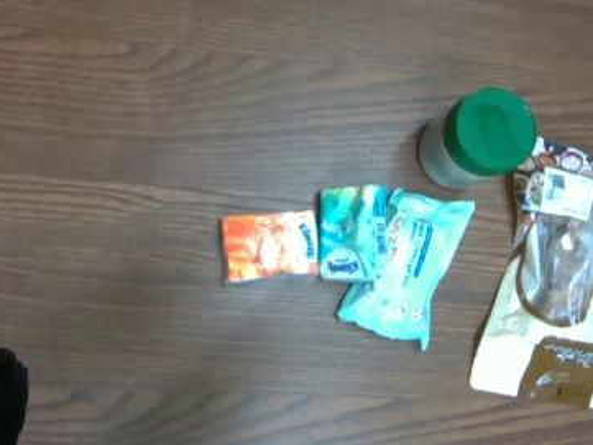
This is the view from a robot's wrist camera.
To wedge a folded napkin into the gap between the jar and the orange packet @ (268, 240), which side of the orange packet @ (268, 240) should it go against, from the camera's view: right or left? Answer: right
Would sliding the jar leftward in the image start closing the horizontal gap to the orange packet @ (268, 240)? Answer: yes
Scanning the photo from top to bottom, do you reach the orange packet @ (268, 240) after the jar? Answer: yes
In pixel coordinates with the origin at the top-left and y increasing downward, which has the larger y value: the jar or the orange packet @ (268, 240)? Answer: the orange packet
